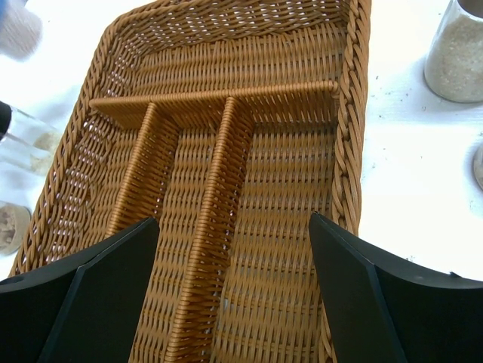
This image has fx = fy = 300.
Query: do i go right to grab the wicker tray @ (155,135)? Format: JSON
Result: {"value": false}
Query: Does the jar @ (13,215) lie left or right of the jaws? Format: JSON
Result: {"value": "left"}
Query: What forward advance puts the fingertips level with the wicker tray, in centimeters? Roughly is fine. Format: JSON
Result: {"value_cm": 14}
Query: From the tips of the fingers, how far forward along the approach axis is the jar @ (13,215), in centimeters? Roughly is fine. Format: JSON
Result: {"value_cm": 12}
